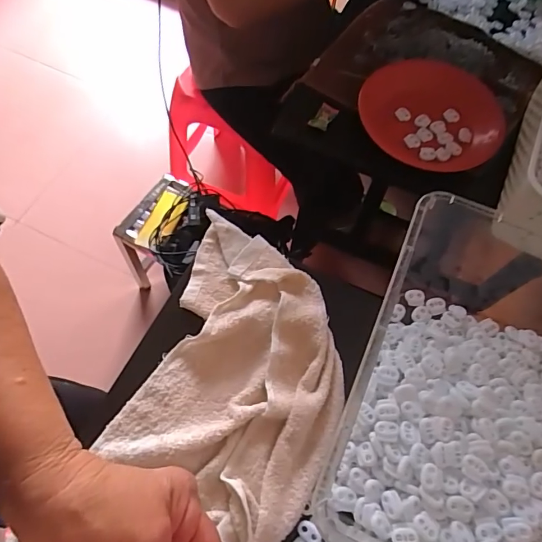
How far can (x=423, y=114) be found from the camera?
0.62 meters

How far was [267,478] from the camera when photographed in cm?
39.9

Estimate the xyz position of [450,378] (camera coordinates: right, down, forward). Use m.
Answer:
(0.181, 0.109, 0.441)

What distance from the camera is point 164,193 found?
41.95 inches

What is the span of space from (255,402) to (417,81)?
501 mm

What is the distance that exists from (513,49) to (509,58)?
0.02 m

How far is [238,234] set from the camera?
517mm

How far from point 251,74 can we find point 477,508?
818mm

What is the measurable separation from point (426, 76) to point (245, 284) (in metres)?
0.41

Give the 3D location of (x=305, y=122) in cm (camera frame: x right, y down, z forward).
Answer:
(4.9, -21.0, 61.4)

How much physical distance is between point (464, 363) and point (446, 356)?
20 millimetres

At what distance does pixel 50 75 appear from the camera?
5.461ft

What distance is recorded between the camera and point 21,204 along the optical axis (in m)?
1.64

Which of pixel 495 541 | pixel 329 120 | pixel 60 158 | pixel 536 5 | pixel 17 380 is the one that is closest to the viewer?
pixel 17 380

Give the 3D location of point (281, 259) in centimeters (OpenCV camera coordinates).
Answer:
(1.3, -1.3, 50.1)

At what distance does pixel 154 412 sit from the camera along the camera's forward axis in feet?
1.40

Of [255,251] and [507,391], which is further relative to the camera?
[255,251]

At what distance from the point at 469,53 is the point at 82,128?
56.86 inches

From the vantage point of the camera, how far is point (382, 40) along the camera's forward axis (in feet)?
2.29

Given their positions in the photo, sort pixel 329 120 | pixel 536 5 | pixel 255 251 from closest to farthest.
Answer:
1. pixel 255 251
2. pixel 329 120
3. pixel 536 5

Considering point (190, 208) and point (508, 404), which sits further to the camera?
point (190, 208)

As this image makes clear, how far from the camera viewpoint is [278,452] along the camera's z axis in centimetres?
40.9

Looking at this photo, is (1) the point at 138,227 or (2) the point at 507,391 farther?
(1) the point at 138,227
